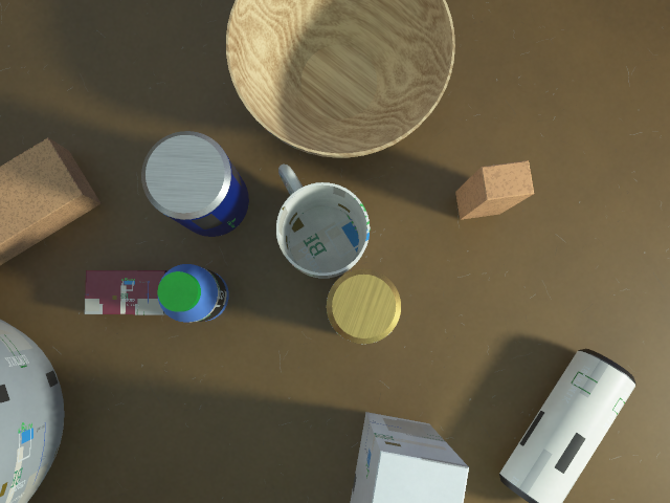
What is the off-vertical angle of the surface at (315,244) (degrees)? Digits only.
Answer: 90
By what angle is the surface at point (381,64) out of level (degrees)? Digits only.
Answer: 44
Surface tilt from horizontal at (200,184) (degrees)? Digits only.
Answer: 0
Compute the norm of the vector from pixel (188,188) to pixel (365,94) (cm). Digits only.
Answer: 21.1
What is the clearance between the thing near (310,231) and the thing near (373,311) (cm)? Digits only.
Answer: 0.4
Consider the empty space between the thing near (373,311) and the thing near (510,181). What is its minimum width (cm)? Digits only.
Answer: 9.6
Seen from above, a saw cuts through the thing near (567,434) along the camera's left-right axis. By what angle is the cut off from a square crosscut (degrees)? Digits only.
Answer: 30
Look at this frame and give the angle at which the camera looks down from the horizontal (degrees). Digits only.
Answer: 85
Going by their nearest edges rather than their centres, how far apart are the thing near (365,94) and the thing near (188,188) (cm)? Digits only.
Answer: 3.6
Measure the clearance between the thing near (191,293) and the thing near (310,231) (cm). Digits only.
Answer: 6.0
